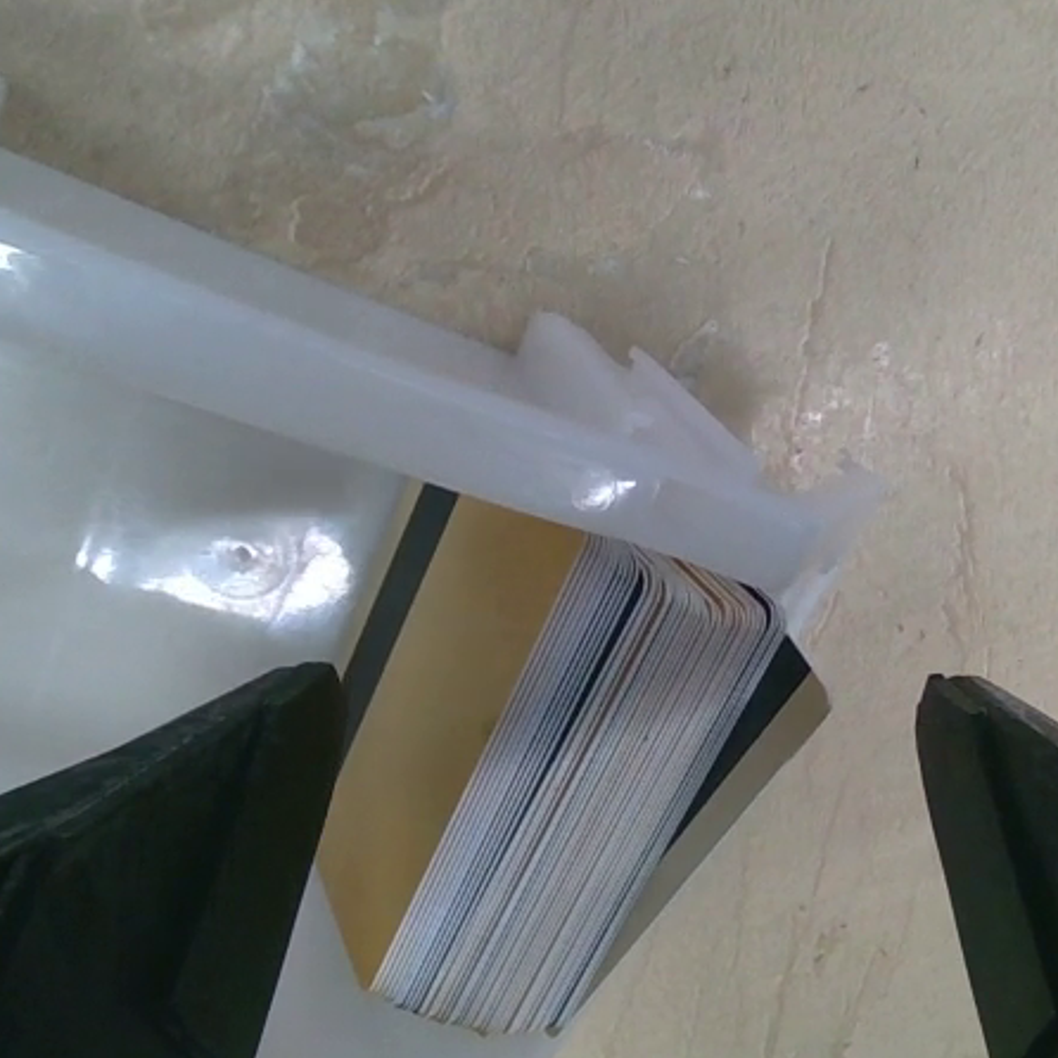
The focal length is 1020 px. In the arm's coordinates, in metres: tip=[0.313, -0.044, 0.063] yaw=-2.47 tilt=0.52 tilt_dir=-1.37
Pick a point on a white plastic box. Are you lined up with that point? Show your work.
White plastic box: pixel (48, 440)
Where the gripper would land: (627, 693)
Offset right in the image ≈ -0.084 m
Offset up in the image ≈ 0.027 m
Image right, in the arm's axes = (cos(yaw), sin(yaw)) = (cos(-2.47), sin(-2.47)) = (-0.783, -0.622)
Image up, in the arm's axes = (-sin(yaw), cos(yaw)) = (0.622, -0.783)
Move = offset right × image right + offset up × image up = -0.084 × (-0.783, -0.622) + 0.027 × (0.622, -0.783) = (0.083, 0.031) m
New position = tip + move = (0.313, -0.044) + (0.083, 0.031) = (0.396, -0.013) m
Distance to move = √(0.083² + 0.031²) = 0.089 m
Lined up (within 0.02 m)? 0.089 ≥ 0.02, so no
